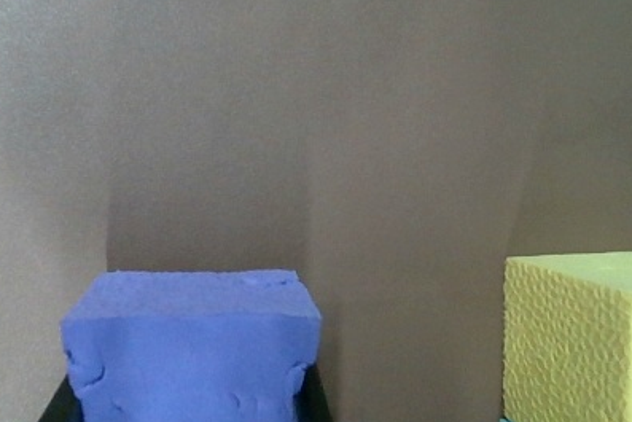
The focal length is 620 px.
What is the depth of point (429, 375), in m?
0.22
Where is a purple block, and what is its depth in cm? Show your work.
Pixel: (187, 362)
Opposite edges: (83, 408), (293, 408)
Apparent size = 293 - 83 = 210 px
Actual size ≈ 4.6 cm
Distance from the camera = focal length * actual size / apparent size = 620 * 4.6 / 210 = 13.6 cm
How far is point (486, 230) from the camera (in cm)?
22.1
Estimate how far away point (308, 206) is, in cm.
21.0
